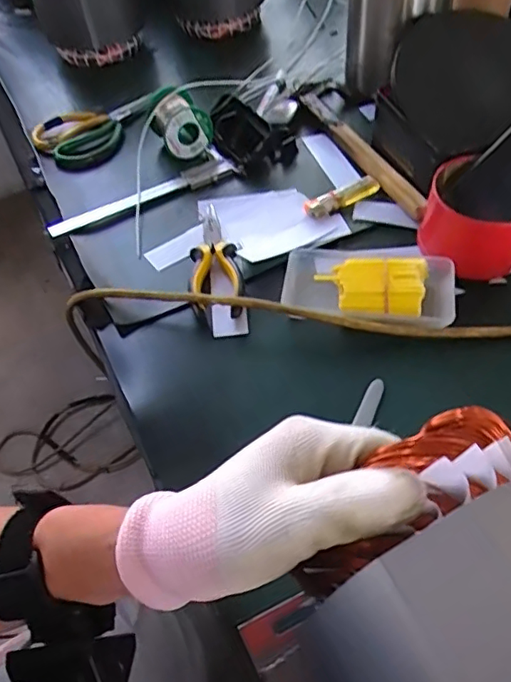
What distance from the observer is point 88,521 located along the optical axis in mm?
276

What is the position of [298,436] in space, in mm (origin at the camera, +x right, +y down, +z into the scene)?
(19, 43, 253)

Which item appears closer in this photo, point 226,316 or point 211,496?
point 211,496

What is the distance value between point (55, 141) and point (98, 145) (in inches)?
2.35

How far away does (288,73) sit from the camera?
2.784 ft

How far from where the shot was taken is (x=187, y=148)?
0.726 meters

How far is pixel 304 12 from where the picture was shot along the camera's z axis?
3.067 ft

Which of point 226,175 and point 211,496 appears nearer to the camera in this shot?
point 211,496

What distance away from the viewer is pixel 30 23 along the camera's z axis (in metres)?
0.995

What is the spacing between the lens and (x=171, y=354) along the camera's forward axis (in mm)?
542

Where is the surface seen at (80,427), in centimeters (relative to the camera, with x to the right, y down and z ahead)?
(-45.3, 22.6, 145.4)

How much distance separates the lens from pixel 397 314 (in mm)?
513

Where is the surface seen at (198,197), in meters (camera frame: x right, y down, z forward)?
(-0.066, -0.166, 0.688)

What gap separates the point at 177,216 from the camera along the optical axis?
0.672 metres

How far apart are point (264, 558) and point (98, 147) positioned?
2.207 ft

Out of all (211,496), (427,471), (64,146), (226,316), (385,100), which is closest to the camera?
(427,471)

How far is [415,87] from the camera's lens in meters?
0.659

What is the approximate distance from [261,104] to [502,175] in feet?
1.193

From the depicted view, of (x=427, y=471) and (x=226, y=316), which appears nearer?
(x=427, y=471)

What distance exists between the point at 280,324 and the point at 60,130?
1.511 feet

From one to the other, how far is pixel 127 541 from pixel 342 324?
316 millimetres

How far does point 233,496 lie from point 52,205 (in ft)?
1.940

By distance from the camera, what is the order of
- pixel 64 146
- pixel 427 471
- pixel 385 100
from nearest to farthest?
pixel 427 471, pixel 385 100, pixel 64 146
